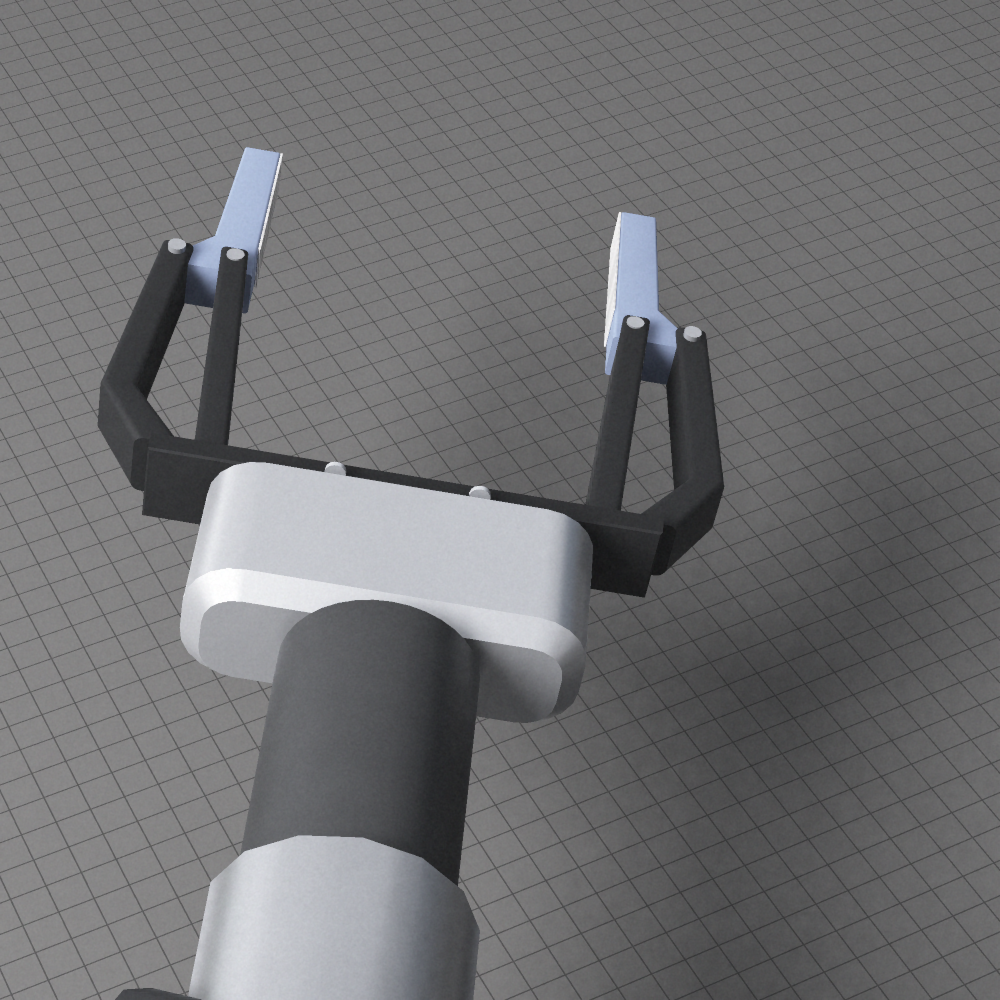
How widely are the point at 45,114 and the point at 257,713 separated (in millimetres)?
303

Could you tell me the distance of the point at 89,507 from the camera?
2.503ft

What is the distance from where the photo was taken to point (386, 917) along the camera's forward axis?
49.4cm

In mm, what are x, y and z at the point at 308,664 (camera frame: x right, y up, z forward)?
(-41, -35, 552)

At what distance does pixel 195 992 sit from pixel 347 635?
0.300 feet

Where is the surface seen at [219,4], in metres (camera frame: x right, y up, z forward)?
(-0.104, 0.184, 0.967)

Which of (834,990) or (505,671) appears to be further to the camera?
(834,990)

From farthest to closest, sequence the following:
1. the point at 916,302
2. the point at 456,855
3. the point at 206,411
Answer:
the point at 916,302, the point at 206,411, the point at 456,855

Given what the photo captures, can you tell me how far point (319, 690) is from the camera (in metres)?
0.544

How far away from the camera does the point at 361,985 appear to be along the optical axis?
1.578 feet

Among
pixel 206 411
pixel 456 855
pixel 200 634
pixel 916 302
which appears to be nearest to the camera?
pixel 456 855

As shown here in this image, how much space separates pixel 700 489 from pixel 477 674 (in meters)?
0.087

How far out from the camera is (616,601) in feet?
2.400

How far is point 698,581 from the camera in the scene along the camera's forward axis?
73.7 centimetres

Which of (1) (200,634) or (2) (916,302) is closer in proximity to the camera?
(1) (200,634)

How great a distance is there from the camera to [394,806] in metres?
0.521

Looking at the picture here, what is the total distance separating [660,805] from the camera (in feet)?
2.217

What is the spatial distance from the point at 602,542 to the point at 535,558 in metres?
0.030

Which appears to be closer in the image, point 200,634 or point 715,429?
point 200,634

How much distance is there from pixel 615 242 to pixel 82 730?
194 mm

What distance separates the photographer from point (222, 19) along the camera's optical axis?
95.9 centimetres

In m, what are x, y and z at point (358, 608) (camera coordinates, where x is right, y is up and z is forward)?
(-0.030, -0.023, 0.560)

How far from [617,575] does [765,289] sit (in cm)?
24.2
